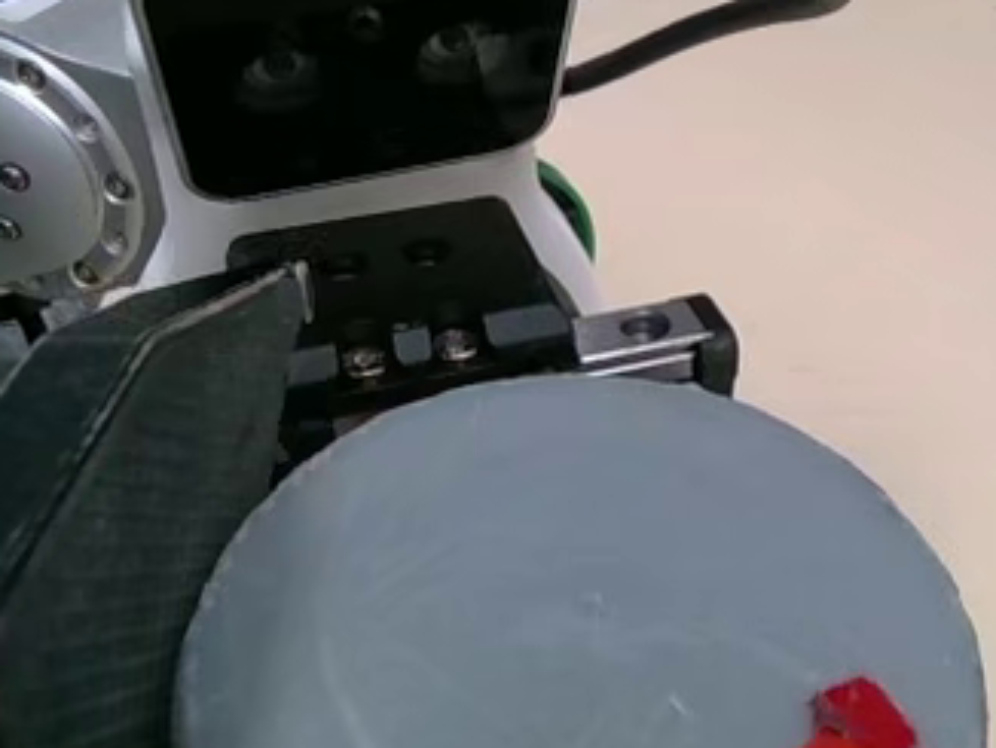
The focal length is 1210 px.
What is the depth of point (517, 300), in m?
0.151
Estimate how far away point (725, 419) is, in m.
0.088
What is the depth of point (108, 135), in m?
0.220
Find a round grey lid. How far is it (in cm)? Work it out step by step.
Location: (517, 642)
Endpoints: (178, 693), (982, 693)
Size in pixels = 982 - 178 = 804 px
Physical size ≈ 4.6 cm
Depth = focal length × physical size / size in pixels = 1210 × 4.6 / 804 = 6.9 cm
